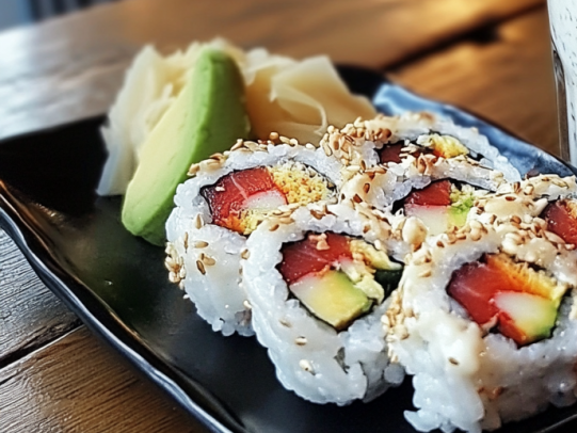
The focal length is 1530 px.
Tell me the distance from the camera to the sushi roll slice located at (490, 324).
12.7 in.
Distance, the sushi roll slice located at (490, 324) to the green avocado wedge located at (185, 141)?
4.6 in
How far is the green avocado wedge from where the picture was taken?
I'd estimate 15.8 in.
